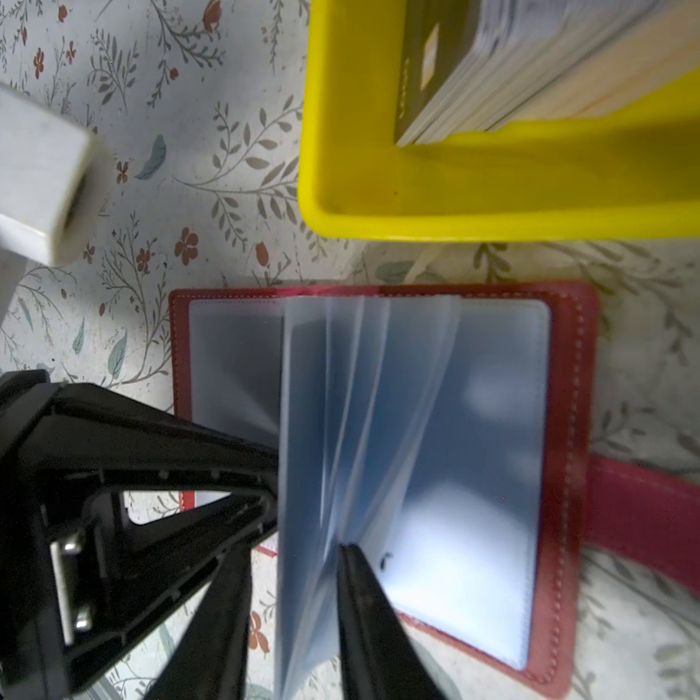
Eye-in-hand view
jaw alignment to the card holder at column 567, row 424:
0.070 meters to the right / 0.024 meters up.
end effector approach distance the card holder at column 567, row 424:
0.021 meters.
